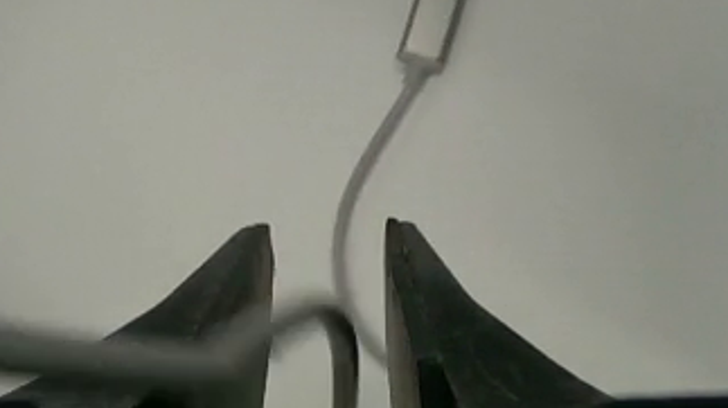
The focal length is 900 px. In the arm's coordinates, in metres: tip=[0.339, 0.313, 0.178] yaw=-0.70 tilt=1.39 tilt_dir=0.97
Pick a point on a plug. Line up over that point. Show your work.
Plug: at (431, 12)
Going straight down, the gripper lands at: (587, 399)
Offset right in the image ≈ -0.037 m
Offset up in the image ≈ 0.144 m
Image right, in the arm's axes = (cos(yaw), sin(yaw)) = (cos(-0.70), sin(-0.70)) = (0.765, -0.644)
Image up, in the arm's axes = (-sin(yaw), cos(yaw)) = (0.644, 0.765)
Move = offset right × image right + offset up × image up = -0.037 × (0.765, -0.644) + 0.144 × (0.644, 0.765) = (0.064, 0.134) m
Target = tip + move = (0.339, 0.313) + (0.064, 0.134) = (0.403, 0.447) m
Length of the move = √(0.064² + 0.134²) = 0.148 m
Lined up to begin with (within 0.02 m)? 0.148 ≥ 0.02, so no
